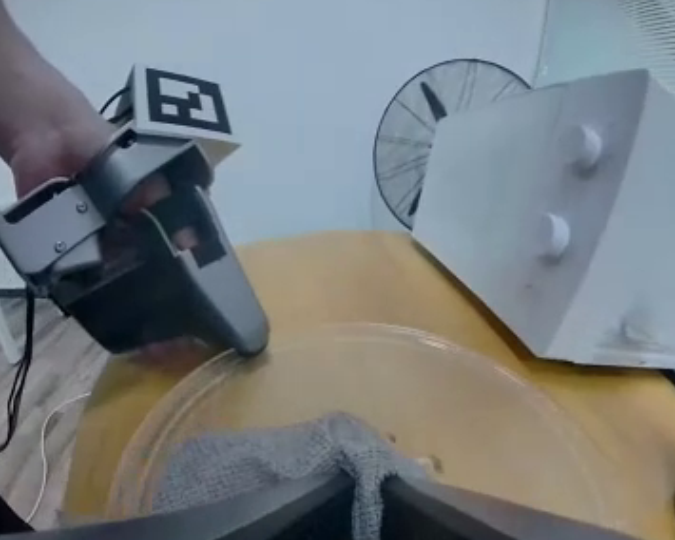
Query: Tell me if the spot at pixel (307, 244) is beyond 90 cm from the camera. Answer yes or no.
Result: no
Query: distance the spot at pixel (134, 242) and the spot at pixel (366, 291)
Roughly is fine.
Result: My estimate is 23 cm.
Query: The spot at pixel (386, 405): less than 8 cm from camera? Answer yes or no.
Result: no
